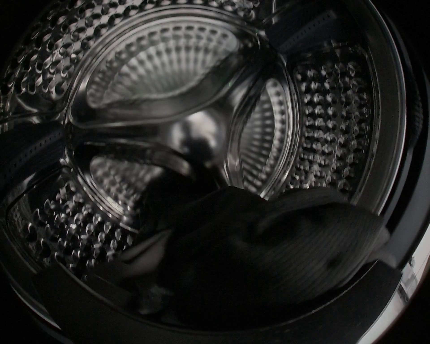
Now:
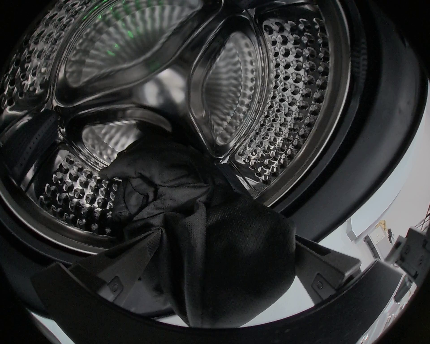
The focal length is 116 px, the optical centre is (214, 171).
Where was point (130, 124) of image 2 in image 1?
[147, 167]
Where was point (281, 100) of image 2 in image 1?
[311, 151]
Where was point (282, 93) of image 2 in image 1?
[312, 143]
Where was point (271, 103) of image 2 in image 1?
[300, 153]
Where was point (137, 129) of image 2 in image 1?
[155, 173]
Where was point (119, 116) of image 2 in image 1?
[137, 154]
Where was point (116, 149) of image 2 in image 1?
[126, 191]
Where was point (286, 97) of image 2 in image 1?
[317, 147]
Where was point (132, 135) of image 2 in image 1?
[148, 178]
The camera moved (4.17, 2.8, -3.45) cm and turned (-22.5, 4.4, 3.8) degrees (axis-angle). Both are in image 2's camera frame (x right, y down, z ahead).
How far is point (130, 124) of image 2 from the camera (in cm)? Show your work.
In image 1: (147, 167)
Lens distortion: too large to triangulate
Depth ~ 18.6 cm
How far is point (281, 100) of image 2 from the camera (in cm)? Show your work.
In image 1: (311, 151)
Lens distortion: too large to triangulate
Depth ~ 23.4 cm
